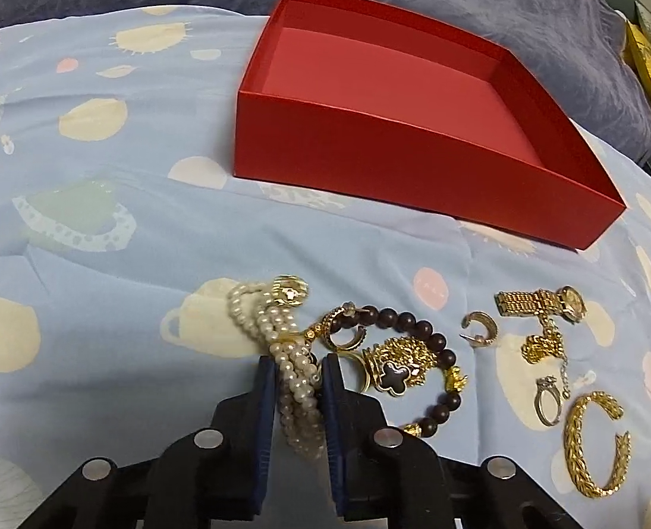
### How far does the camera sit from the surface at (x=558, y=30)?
~0.826 meters

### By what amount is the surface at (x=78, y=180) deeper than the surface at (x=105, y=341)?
~0.037 meters

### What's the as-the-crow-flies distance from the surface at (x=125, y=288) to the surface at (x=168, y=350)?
~0.031 meters

